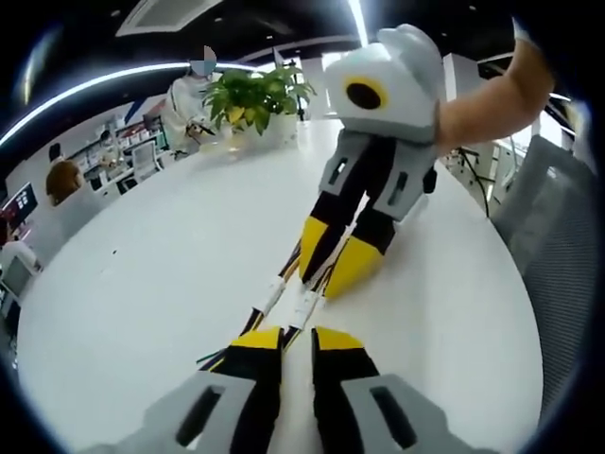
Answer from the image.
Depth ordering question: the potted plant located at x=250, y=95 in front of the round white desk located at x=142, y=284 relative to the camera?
no
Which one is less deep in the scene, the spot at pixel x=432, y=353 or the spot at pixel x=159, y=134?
the spot at pixel x=432, y=353
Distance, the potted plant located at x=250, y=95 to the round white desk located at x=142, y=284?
57.5 centimeters
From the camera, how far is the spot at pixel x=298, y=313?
14.2 centimeters
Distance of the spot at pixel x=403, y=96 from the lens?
8.3 centimeters
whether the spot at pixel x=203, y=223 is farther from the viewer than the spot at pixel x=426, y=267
yes
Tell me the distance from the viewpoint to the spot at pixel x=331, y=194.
14.6 centimeters
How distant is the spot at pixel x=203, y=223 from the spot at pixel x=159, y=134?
447.8 centimeters
